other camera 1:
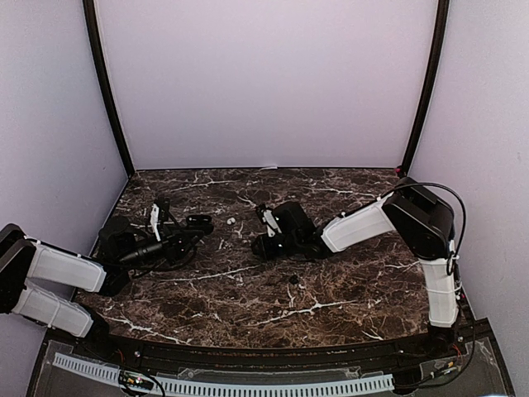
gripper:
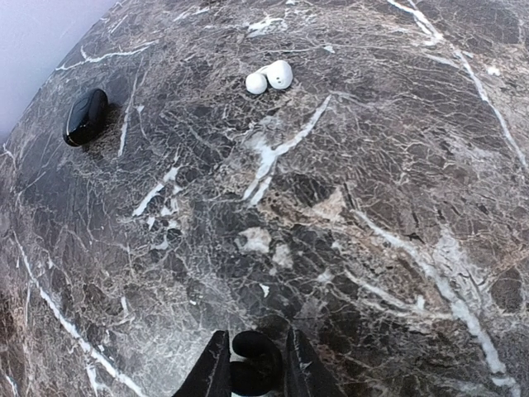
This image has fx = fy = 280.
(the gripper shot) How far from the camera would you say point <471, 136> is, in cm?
Point <471, 136> sits about 10.3 cm away.
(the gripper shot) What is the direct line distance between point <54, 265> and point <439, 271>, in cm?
Around 23.8 cm.
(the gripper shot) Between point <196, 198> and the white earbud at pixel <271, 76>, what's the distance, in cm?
7.6 cm
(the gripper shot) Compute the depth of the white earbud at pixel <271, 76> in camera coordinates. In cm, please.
Estimated at 14.2 cm.
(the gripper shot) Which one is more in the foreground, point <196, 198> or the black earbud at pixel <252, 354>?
The black earbud at pixel <252, 354> sits closer.
